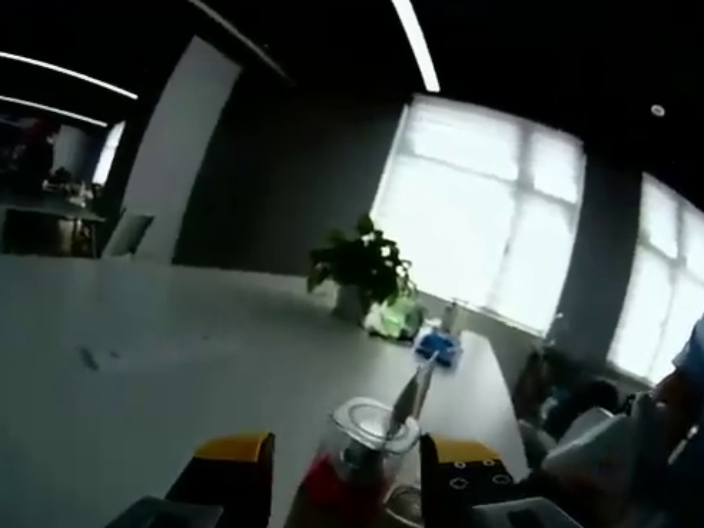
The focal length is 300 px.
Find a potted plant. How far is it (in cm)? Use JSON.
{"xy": [368, 271], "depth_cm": 106.4}
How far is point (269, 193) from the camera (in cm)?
291.0
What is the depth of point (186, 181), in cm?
253.6
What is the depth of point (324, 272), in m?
1.137
